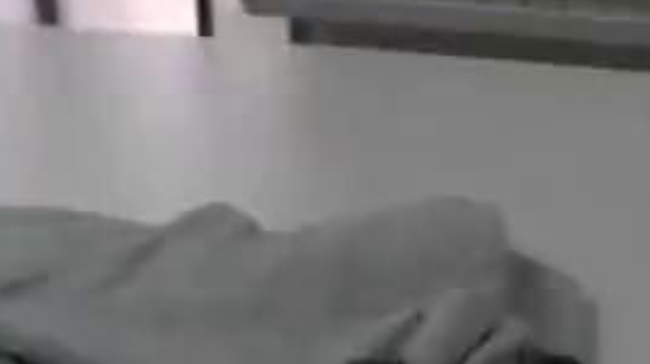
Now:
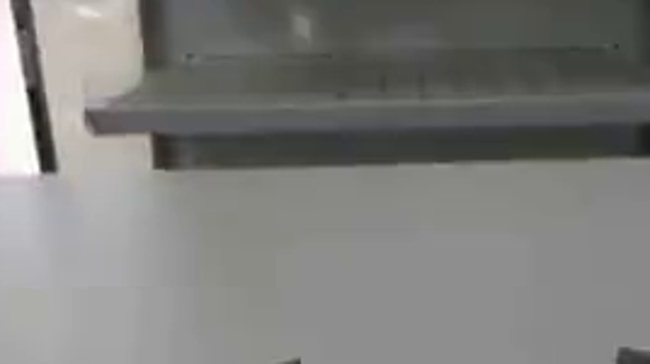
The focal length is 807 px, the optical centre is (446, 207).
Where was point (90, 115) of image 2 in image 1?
out of view
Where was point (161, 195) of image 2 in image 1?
[342, 72]
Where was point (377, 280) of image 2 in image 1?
[554, 168]
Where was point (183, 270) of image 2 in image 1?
[376, 140]
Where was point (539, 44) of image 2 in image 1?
out of view
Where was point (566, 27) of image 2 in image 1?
out of view
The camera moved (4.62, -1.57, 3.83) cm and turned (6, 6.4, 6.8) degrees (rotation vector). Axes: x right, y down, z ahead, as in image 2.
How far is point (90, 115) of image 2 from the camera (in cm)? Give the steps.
In image 1: out of view, so can't triangulate
Depth ≈ 113.9 cm
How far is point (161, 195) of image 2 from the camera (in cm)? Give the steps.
In image 1: (342, 72)
Lens distortion: small
With the camera's turn undone = (342, 72) rotated by (-6, -6.4, -6.8) degrees = (240, 174)
Shift in x = 240 − 161 = 79 px
Pixels from centre = 240 − 446 = -206 px
Depth = (focal length × move right − pixels from centre × move ahead) / shift = (807 × 4.62 − (-206) × 3.83) / 79 = (3728.34 − (-788.98)) / 79 = 4517.32 / 79 = 57.2 cm
